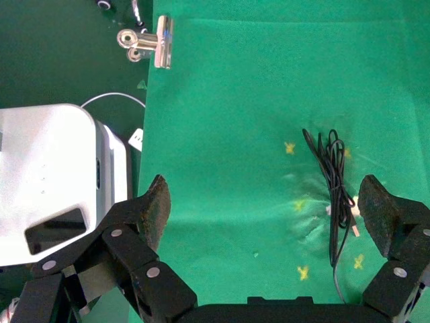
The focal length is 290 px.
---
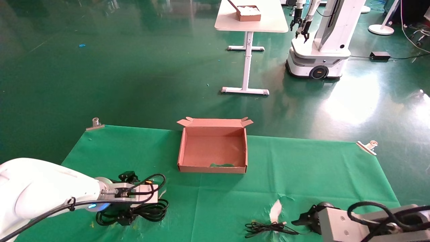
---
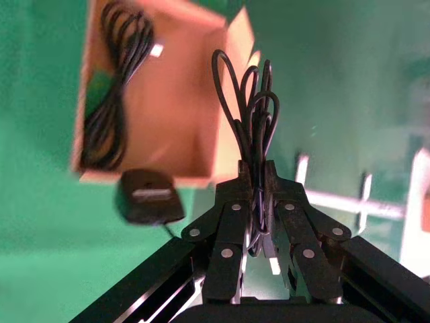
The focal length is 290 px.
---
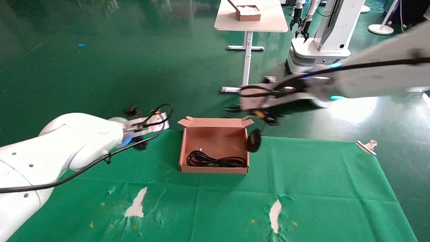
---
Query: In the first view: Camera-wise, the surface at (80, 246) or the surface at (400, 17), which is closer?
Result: the surface at (80, 246)
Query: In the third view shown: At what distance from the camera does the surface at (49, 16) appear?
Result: around 351 millimetres
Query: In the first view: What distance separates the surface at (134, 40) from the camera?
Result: around 356 millimetres
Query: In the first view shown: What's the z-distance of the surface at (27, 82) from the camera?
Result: around 389 millimetres
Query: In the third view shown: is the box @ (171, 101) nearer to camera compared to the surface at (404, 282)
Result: no
